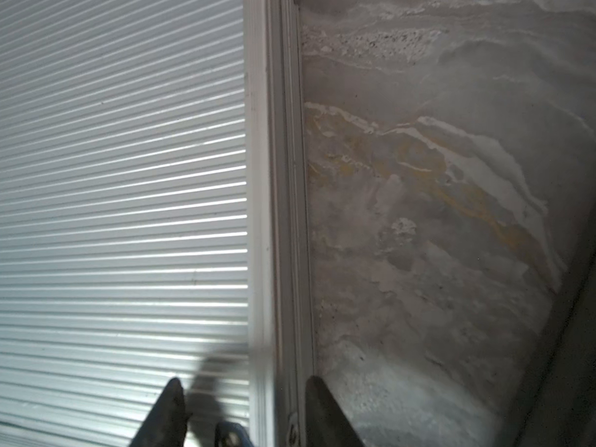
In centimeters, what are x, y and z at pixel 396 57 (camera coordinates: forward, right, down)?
(16.5, 4.6, -7.5)

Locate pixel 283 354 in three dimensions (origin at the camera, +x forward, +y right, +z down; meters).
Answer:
(0.090, -0.005, 0.032)

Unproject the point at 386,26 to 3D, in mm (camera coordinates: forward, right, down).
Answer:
(168, 42, -91)

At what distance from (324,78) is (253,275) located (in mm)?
118

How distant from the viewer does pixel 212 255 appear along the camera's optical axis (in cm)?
9.9

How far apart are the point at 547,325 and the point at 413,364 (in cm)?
4.8

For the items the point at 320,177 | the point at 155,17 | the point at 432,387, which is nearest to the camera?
the point at 155,17

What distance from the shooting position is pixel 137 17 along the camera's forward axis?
0.120 metres

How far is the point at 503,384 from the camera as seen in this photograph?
13.8cm

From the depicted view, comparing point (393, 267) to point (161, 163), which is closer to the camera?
point (161, 163)

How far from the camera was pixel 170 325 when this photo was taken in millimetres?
98

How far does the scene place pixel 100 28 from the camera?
12.5 cm

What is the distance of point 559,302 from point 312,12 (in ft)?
0.541

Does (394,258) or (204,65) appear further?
(394,258)

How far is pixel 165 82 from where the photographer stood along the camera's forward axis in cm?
11.2

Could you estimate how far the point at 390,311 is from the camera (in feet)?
0.490

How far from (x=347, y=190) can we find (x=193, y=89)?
0.083 meters

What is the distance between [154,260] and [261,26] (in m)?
0.079

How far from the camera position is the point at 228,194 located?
10.0 centimetres

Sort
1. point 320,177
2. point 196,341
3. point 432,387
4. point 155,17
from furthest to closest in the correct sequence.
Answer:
1. point 320,177
2. point 432,387
3. point 155,17
4. point 196,341

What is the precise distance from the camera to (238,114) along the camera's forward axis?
103 mm

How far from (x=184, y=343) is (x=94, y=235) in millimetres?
51

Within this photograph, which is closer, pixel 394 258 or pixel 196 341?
pixel 196 341
